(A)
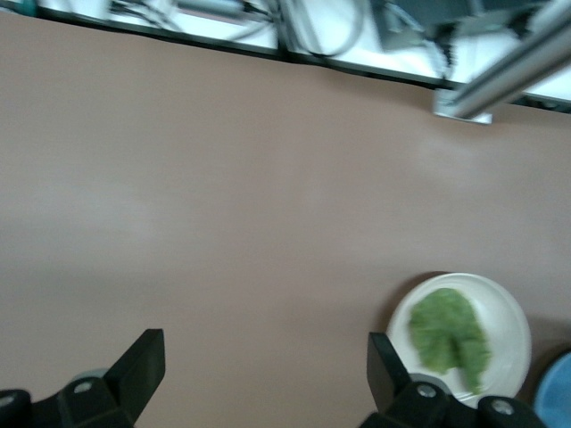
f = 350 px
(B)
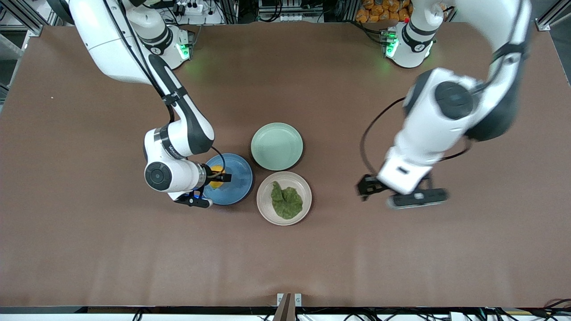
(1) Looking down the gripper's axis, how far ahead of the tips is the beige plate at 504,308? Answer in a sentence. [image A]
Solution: The axial distance from the jaws to the beige plate at 504,308 is 30.0 cm.
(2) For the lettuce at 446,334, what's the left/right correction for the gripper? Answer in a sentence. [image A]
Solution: I need to move sideways to line up with the lettuce at 446,334, and the move is 22.3 cm to the right.
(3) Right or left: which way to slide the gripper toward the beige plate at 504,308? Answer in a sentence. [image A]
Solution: Horizontally, the beige plate at 504,308 is offset from the gripper to the right.
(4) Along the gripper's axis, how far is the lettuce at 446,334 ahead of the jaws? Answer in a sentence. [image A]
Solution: Projected onto the approach axis, the distance from the fingertips to the lettuce at 446,334 comes to 29.0 cm.
